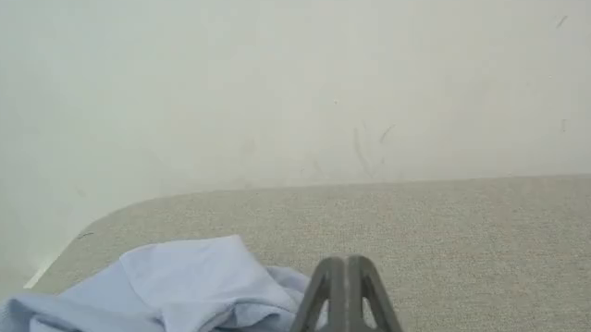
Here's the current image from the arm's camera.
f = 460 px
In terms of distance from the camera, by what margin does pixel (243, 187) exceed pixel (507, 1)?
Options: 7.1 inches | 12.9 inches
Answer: 7.1 inches
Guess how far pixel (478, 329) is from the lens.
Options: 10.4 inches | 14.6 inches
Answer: 10.4 inches
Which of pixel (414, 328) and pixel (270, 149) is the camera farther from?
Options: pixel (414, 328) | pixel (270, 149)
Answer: pixel (270, 149)
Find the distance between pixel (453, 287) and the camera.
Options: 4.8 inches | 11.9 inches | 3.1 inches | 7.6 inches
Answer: 11.9 inches
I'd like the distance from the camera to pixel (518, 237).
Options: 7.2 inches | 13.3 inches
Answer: 13.3 inches
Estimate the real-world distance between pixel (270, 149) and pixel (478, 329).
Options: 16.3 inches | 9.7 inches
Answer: 16.3 inches
